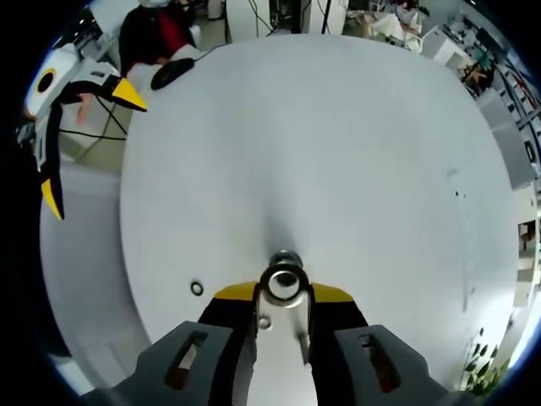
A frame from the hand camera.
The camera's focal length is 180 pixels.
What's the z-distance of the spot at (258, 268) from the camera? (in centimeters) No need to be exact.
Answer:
approximately 19 cm
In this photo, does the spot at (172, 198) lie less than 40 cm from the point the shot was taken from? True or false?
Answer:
true
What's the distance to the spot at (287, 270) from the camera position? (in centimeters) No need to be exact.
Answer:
approximately 12 cm
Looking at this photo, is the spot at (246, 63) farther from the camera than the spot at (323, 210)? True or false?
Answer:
true
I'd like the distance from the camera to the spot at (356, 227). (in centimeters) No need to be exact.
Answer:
approximately 20 cm
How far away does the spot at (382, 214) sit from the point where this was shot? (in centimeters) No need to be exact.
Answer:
approximately 20 cm
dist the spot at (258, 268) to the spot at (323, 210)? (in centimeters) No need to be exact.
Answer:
approximately 10 cm
